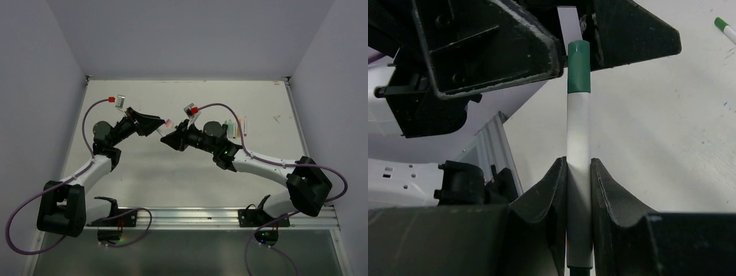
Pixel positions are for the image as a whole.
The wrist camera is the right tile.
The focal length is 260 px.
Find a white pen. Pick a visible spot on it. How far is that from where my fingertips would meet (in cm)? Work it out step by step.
Where the fingertips would meet: pixel (578, 153), depth ≈ 14.9 cm
White pen: pixel (577, 131), depth ≈ 13.1 cm
Forward = object depth - fingertip depth = 13.1 - 14.9 = -1.8 cm
Right of the fingertips ≈ 0.0 cm
Down from the fingertips ≈ -1.3 cm
Straight-line distance = √(forward² + right² + down²) = √((-1.8)² + 0.0² + (-1.3)²) = 2.2 cm
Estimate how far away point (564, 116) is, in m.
0.533
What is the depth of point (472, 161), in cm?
64.0
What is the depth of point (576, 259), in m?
0.113
